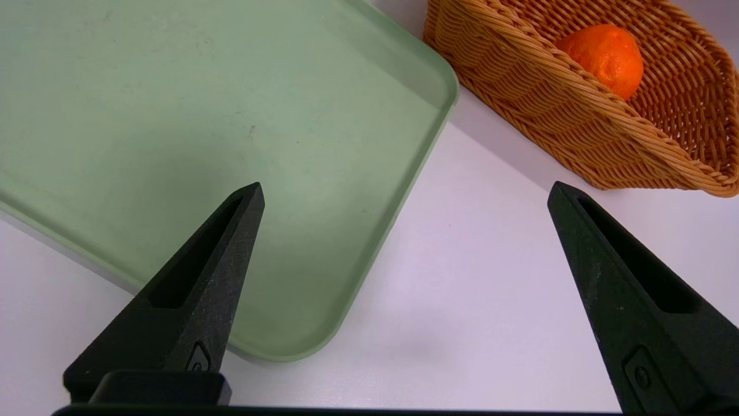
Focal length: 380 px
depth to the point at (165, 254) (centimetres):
19.7
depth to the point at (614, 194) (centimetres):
35.4
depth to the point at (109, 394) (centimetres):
5.5
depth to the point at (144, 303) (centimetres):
7.2
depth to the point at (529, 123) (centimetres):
32.3
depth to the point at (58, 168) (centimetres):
19.3
